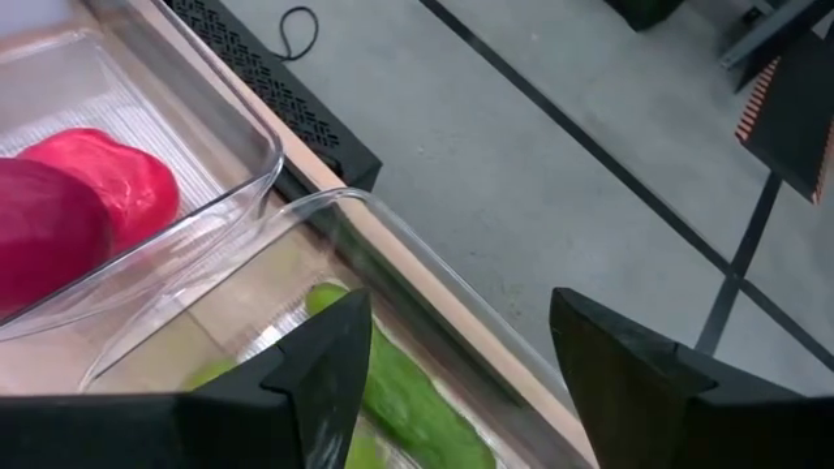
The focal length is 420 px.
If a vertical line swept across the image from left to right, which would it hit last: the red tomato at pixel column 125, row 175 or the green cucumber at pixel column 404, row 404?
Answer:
the green cucumber
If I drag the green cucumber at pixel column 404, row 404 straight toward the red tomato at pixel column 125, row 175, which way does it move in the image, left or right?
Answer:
left
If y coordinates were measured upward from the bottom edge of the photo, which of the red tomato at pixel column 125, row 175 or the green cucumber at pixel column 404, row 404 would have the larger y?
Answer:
the red tomato
